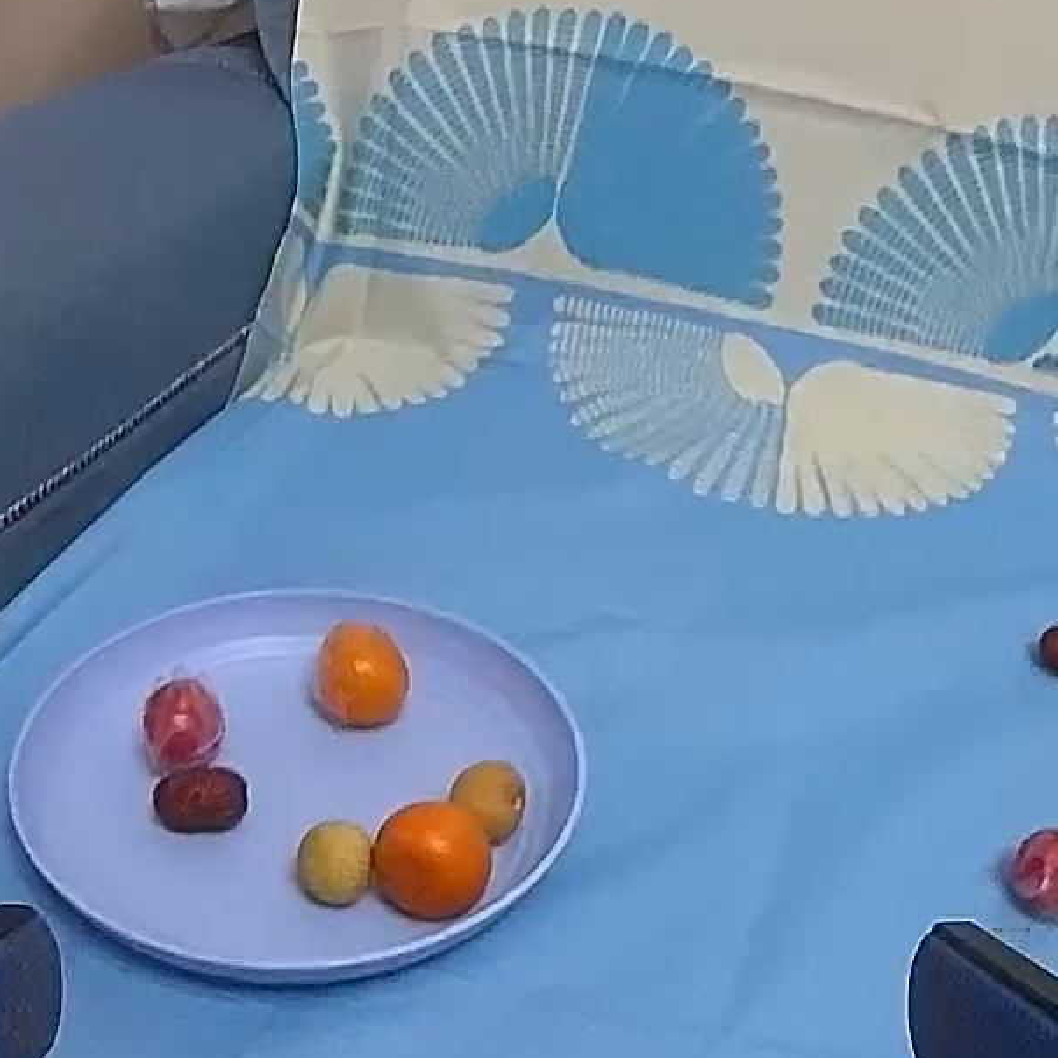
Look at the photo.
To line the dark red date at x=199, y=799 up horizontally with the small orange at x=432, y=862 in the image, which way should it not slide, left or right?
left
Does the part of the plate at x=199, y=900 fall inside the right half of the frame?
no
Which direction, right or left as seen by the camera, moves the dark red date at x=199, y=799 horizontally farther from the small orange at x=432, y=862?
left
